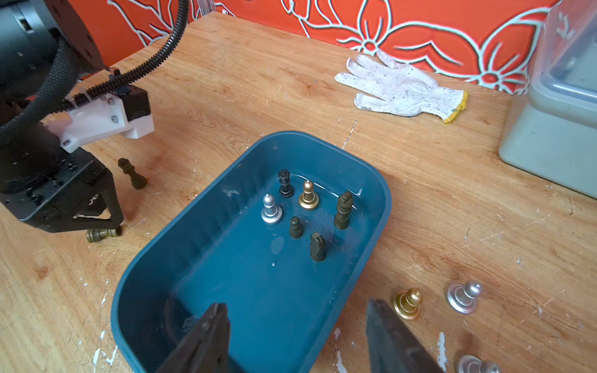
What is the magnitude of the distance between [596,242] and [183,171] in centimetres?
50.4

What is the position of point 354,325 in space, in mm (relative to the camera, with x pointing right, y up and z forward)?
(53, -121, 252)

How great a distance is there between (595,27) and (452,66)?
0.886ft

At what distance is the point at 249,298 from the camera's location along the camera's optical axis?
0.267 meters

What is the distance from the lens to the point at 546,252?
280mm

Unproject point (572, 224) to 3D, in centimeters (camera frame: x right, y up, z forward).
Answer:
(31.1, -3.9, 29.5)

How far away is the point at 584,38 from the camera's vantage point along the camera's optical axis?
0.232 m

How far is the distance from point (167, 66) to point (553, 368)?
714 millimetres

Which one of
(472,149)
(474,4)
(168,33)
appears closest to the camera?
(472,149)

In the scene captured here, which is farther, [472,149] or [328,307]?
[472,149]

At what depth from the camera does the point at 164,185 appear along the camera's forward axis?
35.9 centimetres

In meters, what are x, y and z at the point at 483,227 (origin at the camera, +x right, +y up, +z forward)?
(0.213, -0.043, 0.299)

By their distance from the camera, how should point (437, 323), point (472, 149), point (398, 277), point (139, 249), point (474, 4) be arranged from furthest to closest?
point (474, 4) > point (472, 149) > point (139, 249) > point (398, 277) > point (437, 323)

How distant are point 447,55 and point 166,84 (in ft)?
1.819

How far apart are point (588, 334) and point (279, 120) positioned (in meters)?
0.413

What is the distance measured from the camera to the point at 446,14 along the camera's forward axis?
43.6 cm

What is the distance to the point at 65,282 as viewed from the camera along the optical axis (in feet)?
0.948

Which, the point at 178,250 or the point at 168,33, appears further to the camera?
the point at 168,33

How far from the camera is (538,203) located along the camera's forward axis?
31.3cm

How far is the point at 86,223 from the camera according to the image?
0.867 feet

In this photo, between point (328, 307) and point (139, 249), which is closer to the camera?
point (328, 307)

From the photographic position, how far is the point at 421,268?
27.8 centimetres

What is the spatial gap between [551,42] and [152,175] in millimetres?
528
